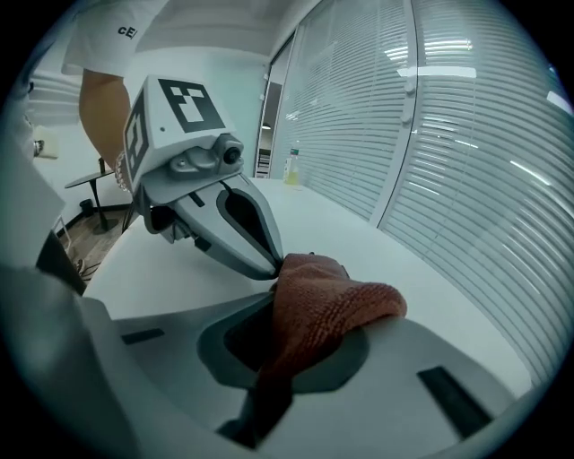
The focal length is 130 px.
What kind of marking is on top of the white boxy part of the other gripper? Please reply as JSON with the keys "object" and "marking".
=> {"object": "white boxy part of the gripper", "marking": "black and white square fiducial pattern"}
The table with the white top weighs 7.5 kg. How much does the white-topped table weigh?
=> The white-topped table weighs 7.5 kg.
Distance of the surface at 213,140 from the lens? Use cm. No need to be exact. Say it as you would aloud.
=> Ten centimetres
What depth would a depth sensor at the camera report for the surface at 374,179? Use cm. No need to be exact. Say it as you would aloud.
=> Thirty-eight centimetres
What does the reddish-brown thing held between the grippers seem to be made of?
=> It seems to be made of a soft, textured fabric.
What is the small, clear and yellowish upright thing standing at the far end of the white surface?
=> A small bottle
